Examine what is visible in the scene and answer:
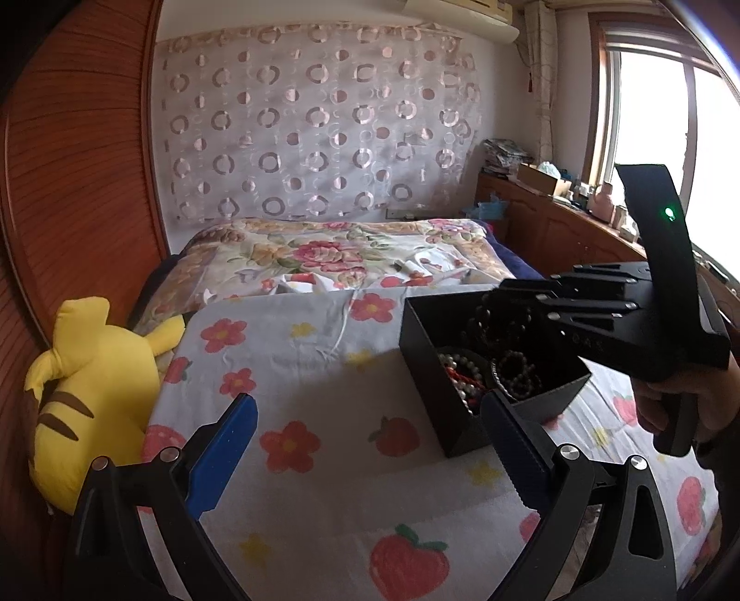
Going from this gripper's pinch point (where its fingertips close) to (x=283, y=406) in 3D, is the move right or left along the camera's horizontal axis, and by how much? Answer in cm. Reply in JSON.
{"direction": "left", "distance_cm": 6.9}

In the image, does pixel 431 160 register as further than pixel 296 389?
Yes

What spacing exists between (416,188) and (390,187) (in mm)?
192

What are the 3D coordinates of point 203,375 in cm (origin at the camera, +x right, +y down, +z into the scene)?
(-15.6, 5.7, 23.1)

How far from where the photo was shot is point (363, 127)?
162.4 cm

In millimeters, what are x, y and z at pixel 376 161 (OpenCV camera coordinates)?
(50, -1077, 1791)

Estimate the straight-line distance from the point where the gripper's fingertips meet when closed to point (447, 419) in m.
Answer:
0.081

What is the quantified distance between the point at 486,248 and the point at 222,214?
172.2cm

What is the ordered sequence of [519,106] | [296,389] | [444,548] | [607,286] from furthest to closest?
[519,106], [296,389], [607,286], [444,548]

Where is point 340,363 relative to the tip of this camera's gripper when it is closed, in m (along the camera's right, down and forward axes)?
(-0.027, 0.010, 0.127)

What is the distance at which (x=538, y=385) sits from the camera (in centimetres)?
23.1

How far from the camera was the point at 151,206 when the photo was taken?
80.1 cm

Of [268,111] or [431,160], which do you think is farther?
[431,160]

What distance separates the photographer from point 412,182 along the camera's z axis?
6.281 feet

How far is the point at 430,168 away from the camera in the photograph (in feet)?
6.115

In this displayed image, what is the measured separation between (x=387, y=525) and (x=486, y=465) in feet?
0.278

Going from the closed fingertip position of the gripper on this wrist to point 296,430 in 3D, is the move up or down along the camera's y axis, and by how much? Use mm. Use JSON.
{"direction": "down", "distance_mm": 53}

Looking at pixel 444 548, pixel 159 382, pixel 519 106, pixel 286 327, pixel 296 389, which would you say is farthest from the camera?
pixel 519 106

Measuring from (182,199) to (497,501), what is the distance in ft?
7.309

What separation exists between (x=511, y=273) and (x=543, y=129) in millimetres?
1440

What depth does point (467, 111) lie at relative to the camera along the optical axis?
162.2 centimetres

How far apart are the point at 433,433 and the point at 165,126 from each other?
7.303 ft

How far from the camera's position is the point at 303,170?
1.723m

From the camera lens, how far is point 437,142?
5.739ft

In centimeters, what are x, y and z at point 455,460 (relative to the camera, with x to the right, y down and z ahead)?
(6.3, 10.7, 18.2)

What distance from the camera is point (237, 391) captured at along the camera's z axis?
0.221m
